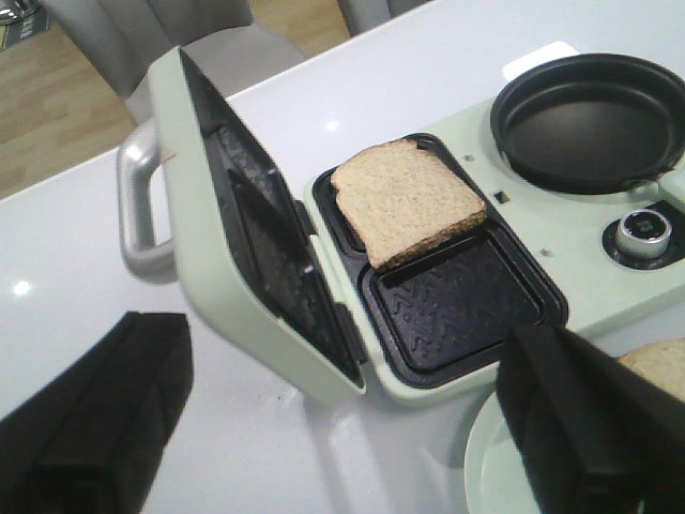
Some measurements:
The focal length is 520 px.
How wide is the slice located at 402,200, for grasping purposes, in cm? It's about 10 cm across.
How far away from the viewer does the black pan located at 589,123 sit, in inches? About 19 in.
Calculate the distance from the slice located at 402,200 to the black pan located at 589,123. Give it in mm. Looks like 186 mm.
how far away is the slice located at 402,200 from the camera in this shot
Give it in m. 0.46 m, roughly.
